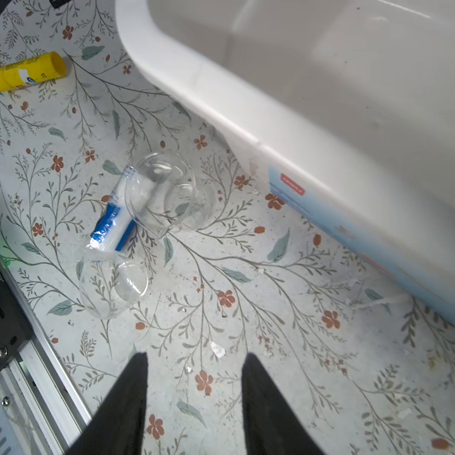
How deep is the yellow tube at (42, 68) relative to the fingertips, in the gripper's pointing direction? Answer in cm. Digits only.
29.0
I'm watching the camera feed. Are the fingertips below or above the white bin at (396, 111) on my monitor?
Below
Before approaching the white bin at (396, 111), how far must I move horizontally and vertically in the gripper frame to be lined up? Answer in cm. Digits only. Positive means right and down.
(+17.2, -6.9)
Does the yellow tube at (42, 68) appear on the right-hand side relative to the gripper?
No
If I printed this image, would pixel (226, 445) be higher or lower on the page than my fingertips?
Lower
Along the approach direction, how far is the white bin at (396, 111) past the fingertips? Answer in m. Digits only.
0.166
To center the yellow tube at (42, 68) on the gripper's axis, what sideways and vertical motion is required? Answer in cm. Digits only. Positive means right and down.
(-17.9, -10.3)
